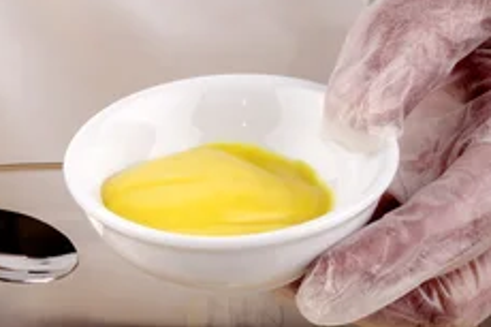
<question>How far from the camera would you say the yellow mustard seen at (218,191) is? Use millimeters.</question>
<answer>573 mm</answer>
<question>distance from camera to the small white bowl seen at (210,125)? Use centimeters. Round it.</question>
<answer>62 cm</answer>
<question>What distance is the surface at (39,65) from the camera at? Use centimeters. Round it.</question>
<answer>75 cm</answer>
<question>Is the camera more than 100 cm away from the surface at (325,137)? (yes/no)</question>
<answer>no</answer>
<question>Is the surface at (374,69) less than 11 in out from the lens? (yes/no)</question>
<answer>no</answer>
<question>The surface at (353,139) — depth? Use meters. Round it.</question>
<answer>0.60 m</answer>
